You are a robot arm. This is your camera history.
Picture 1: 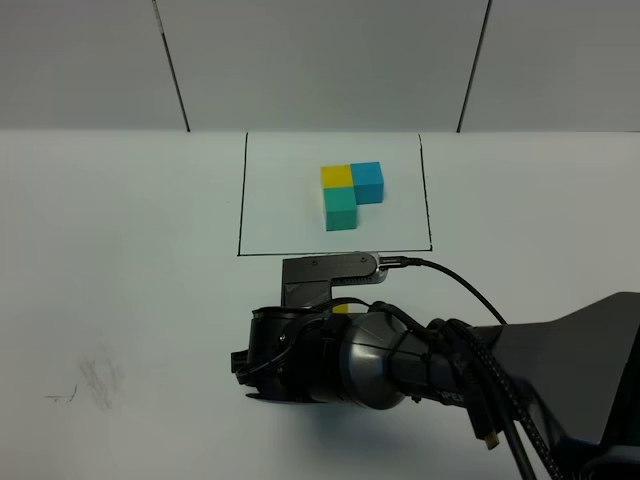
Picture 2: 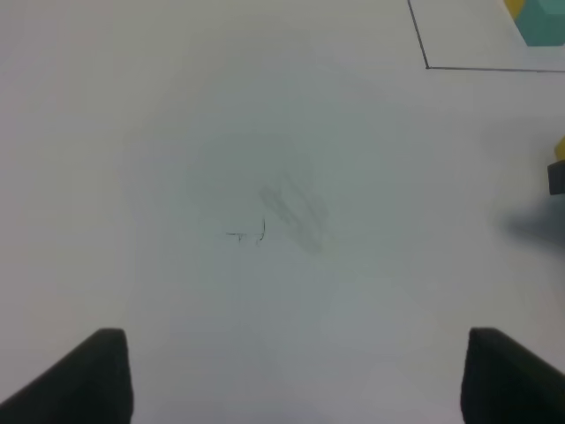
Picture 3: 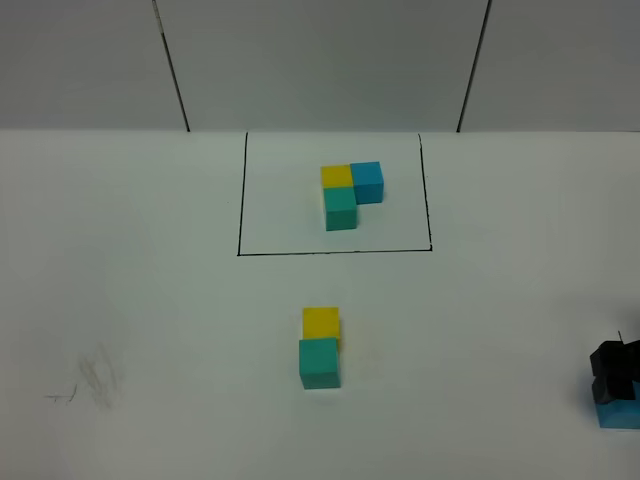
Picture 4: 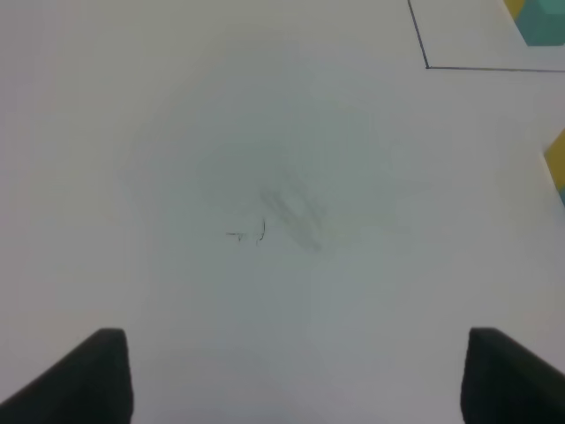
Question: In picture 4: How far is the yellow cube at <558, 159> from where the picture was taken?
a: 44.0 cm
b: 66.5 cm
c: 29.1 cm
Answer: a

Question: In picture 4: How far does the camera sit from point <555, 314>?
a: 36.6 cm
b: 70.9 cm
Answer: a

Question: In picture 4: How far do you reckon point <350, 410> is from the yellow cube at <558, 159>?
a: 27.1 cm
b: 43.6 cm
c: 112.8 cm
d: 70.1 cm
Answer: a

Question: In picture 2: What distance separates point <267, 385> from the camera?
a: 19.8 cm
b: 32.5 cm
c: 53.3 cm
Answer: b

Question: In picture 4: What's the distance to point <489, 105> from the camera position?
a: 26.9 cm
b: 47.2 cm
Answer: b

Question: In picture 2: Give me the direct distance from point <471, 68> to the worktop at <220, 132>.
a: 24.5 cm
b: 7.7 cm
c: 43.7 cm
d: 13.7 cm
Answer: a

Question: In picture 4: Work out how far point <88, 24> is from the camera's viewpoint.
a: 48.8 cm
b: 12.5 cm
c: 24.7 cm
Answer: a

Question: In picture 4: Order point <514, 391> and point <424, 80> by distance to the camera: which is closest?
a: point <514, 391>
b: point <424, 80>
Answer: a

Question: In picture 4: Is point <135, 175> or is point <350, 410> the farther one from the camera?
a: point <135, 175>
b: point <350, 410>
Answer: a

